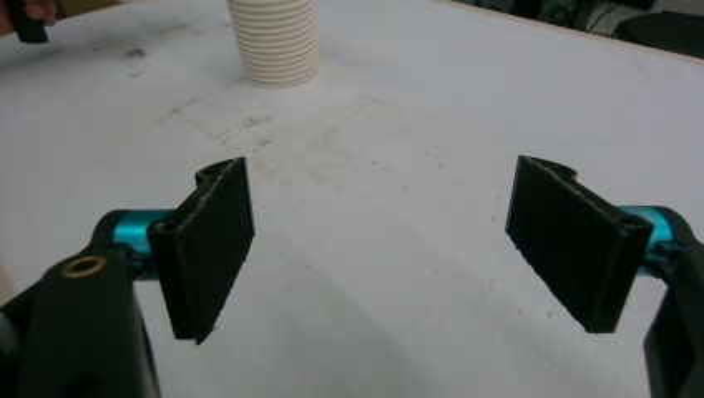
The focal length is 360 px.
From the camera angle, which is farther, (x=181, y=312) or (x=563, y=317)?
(x=563, y=317)

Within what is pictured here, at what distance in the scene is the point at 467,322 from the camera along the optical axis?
0.165 m

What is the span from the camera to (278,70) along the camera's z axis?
1.030ft

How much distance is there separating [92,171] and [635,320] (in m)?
0.330

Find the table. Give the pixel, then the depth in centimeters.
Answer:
(464, 125), 27.4 centimeters

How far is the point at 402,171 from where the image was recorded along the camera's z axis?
0.239m

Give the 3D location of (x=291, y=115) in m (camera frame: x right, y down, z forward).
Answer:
(-0.048, -0.067, 0.290)

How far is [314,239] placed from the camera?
7.92 inches

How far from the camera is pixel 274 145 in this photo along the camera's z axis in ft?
0.864

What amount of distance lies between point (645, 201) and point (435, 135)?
0.134m

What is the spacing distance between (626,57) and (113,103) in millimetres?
476

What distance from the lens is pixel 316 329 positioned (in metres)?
0.165

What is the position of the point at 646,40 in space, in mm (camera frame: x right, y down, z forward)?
(713, -382, 867)

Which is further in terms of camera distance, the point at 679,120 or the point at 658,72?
the point at 658,72

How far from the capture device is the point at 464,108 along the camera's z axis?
0.951 feet

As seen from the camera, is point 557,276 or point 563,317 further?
point 563,317

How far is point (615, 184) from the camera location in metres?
0.224
